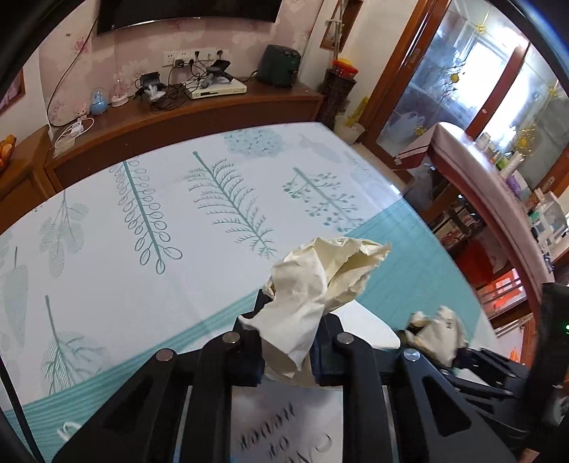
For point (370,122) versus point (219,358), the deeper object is point (370,122).
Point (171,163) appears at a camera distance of 20.9 cm.
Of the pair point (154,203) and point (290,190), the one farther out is point (290,190).
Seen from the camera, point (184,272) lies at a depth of 15.3 cm.
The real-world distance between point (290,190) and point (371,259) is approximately 15.4 cm.
